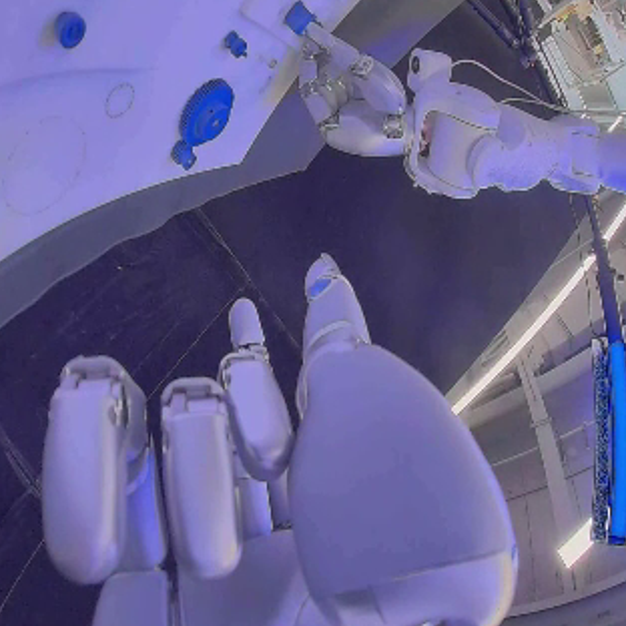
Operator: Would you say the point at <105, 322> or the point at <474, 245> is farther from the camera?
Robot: point at <474, 245>
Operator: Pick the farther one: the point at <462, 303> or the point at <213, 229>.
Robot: point at <462, 303>
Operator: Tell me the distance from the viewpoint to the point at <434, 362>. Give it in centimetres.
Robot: 124.3
